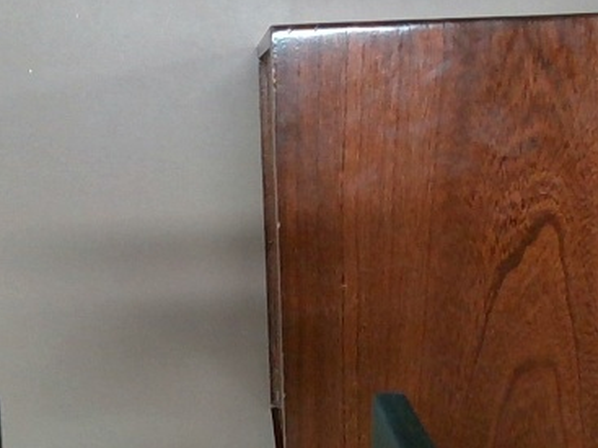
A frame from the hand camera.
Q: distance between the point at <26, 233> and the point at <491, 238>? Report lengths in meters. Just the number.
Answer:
0.398
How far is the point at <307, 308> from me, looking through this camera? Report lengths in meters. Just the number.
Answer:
0.382
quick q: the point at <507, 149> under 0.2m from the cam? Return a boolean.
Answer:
false
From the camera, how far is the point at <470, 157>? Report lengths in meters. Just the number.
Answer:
0.372
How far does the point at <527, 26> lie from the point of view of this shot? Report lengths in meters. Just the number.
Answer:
0.360
